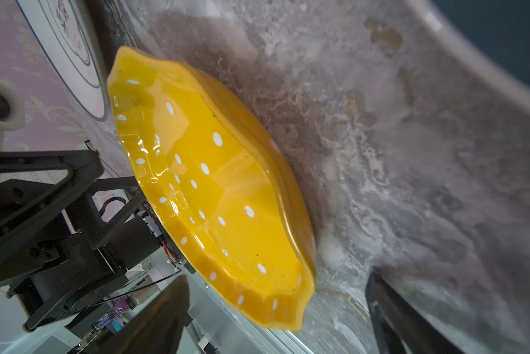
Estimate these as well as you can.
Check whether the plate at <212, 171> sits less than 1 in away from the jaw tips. No.
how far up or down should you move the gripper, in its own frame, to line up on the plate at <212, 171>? Up by 1.2 in.
